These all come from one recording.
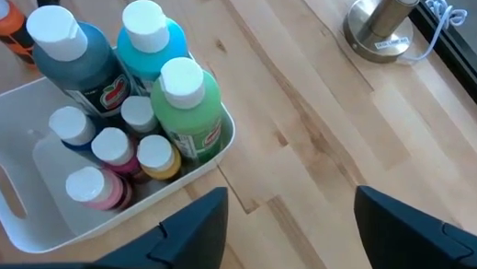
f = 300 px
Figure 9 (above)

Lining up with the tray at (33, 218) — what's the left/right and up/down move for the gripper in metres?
0.218 meters left, 0.091 meters down.
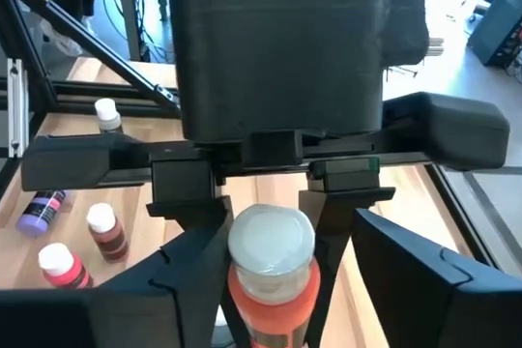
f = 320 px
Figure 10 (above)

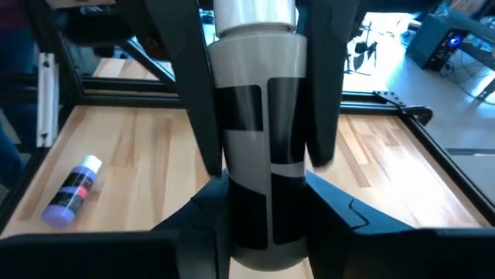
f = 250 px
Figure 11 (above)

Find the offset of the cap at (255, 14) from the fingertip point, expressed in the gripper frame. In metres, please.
0.008 meters left, 0.063 meters up, 0.016 meters back.
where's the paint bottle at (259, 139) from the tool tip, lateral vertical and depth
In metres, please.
0.007 meters left, 0.028 meters up, 0.023 meters back.
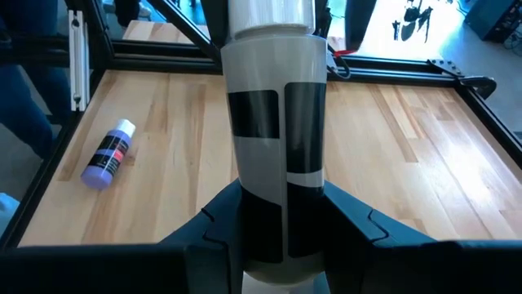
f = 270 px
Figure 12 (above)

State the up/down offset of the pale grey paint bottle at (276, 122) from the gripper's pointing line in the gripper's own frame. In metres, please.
0.035 meters up.
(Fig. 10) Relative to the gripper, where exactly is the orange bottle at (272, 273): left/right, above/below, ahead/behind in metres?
0.009 meters left, 0.006 meters down, 0.019 meters back.
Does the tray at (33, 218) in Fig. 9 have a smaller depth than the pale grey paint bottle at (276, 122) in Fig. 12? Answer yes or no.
No.
